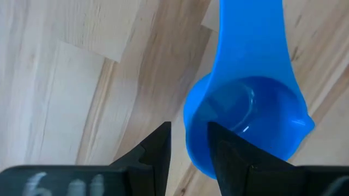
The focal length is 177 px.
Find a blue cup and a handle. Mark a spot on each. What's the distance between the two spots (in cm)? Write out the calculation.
Blue cup: pixel (246, 109), depth ≈ 14.0 cm
Handle: pixel (251, 33), depth ≈ 8.9 cm
Difference across the image ≈ 4.5 cm
Depth difference = 14.0 − 8.9 = 5.1 cm
Distance = √(difference across the image² + depth difference²) = √(4.5² + 5.1²) = 6.8 cm
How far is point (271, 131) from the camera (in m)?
0.13
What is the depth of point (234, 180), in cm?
7.2
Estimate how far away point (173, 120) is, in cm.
15.2
